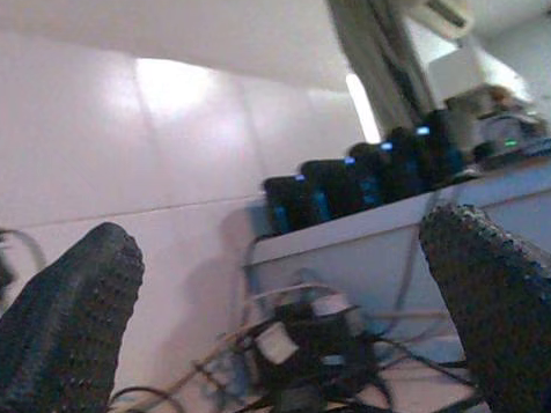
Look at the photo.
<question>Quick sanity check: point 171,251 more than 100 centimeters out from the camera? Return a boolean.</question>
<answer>false</answer>
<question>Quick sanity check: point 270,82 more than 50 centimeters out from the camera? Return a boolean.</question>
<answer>true</answer>
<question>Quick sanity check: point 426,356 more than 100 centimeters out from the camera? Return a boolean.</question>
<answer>false</answer>
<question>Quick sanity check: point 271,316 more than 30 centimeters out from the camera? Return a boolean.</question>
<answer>true</answer>
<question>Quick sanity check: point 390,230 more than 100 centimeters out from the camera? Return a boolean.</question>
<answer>false</answer>
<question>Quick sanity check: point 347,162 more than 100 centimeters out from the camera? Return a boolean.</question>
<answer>false</answer>
